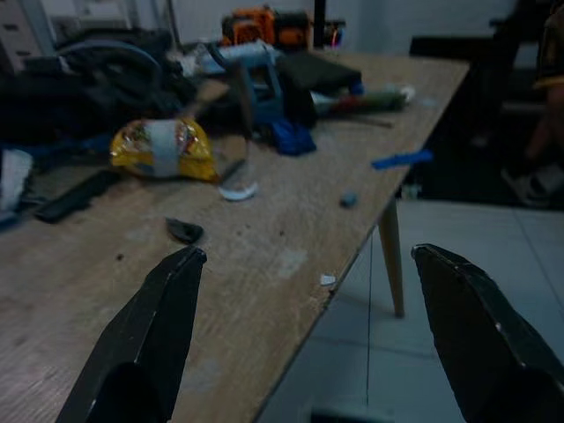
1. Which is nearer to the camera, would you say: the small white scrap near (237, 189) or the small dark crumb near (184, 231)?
The small dark crumb.
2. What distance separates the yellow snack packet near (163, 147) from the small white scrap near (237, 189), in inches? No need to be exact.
3 inches.
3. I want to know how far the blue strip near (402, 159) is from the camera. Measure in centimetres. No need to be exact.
40 centimetres.
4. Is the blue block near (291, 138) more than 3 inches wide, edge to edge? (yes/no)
No.
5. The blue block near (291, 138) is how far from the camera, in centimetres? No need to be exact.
43 centimetres.
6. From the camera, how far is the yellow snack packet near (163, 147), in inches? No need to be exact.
14 inches.
